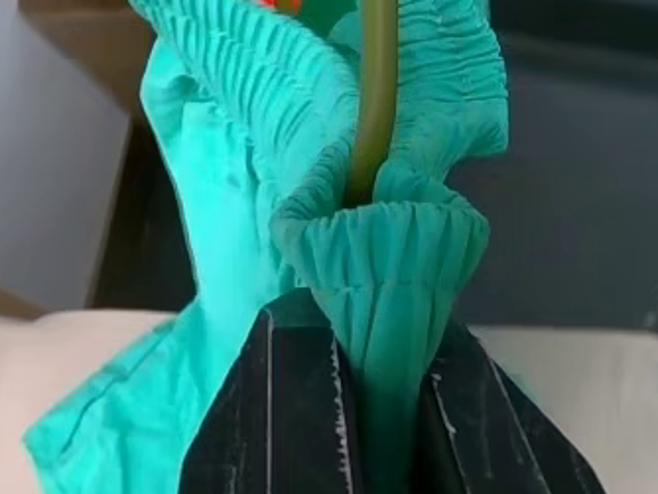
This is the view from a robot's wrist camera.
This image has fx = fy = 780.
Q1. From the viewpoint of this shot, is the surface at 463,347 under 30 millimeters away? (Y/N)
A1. N

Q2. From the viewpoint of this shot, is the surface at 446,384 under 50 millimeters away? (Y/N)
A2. N

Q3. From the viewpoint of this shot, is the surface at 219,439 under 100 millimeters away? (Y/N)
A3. Y

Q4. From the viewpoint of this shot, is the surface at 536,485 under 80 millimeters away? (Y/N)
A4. Y

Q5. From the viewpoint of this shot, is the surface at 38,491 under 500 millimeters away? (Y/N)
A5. Y

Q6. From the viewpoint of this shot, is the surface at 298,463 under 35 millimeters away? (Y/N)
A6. N

